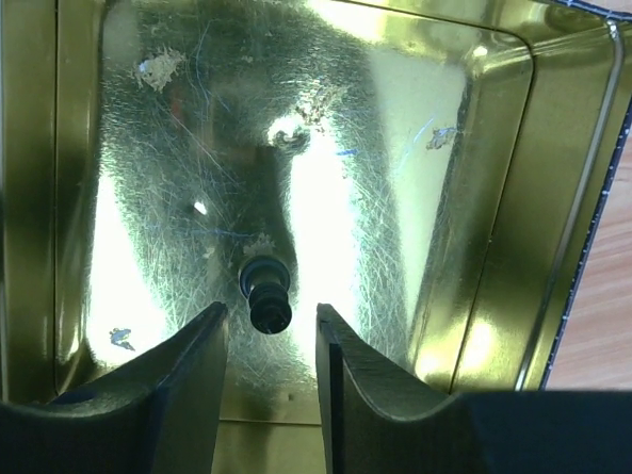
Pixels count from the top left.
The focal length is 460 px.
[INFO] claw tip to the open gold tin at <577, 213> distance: 10.1 centimetres
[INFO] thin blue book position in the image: Can't see any thin blue book
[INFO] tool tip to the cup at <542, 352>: Can't see any cup
